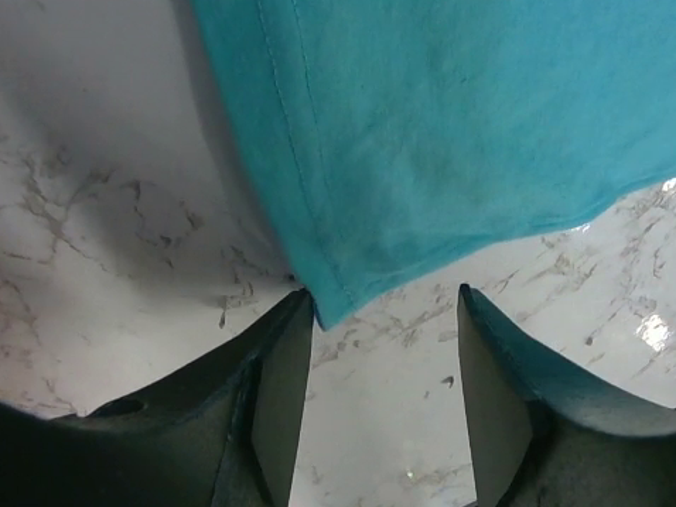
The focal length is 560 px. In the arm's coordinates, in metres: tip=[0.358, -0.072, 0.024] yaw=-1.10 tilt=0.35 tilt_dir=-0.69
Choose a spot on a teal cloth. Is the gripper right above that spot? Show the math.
Teal cloth: at (456, 68)
Spot straight below the gripper: (368, 269)
Gap right in the image ~ 0.022 m
Gap up in the image ~ 0.057 m
Image right, in the arm's axes = (cos(yaw), sin(yaw)) = (cos(-1.10), sin(-1.10)) = (0.454, -0.891)
Image up, in the arm's axes = (-sin(yaw), cos(yaw)) = (0.891, 0.454)
Move = gap right * image right + gap up * image up = 0.022 * (0.454, -0.891) + 0.057 * (0.891, 0.454) = (0.061, 0.006) m
New position = tip + move = (0.358, -0.072) + (0.061, 0.006) = (0.419, -0.066) m
Distance to move = sqrt(0.061**2 + 0.006**2) = 0.061 m
Lined up (within 0.02 m)? 0.061 >= 0.02, so no
